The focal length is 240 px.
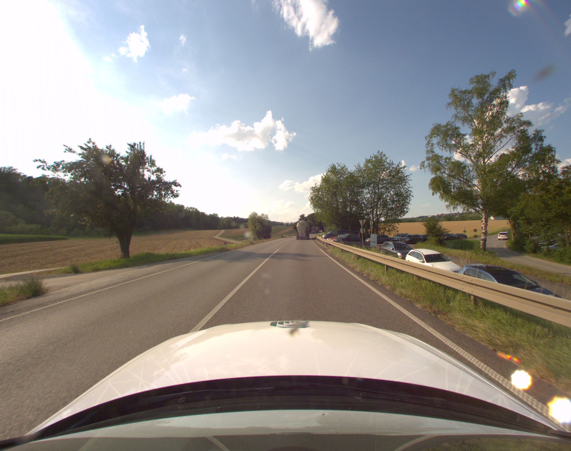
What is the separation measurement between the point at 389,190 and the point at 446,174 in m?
19.1

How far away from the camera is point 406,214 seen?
3879 centimetres

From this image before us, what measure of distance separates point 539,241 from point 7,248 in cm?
10836

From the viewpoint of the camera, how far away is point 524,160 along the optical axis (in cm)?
1933

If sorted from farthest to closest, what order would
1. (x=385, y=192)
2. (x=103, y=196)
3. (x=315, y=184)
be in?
(x=315, y=184) → (x=385, y=192) → (x=103, y=196)

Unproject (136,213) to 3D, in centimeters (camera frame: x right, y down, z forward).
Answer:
(-1480, -119, 2393)

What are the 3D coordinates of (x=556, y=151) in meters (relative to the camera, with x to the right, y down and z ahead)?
(20.33, -5.48, 17.90)

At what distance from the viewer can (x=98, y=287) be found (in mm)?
7104

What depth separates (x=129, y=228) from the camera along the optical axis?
76.6 ft

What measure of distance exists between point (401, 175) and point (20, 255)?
7511 cm

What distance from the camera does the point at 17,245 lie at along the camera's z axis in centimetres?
6983

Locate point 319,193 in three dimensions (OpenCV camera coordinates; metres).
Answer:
(6.26, -5.74, 43.92)

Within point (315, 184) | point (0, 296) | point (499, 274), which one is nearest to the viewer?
point (0, 296)

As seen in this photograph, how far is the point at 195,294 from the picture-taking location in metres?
5.90

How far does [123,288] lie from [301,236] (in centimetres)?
4111

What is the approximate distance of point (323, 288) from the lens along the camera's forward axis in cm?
632

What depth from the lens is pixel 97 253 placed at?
56.5m

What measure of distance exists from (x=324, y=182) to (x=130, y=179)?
94.2ft

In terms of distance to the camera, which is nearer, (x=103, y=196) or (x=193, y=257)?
(x=193, y=257)

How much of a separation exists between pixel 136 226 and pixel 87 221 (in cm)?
373

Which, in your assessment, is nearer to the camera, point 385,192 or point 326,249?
point 326,249

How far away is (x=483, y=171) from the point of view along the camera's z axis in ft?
59.2

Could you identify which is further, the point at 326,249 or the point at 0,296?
the point at 326,249
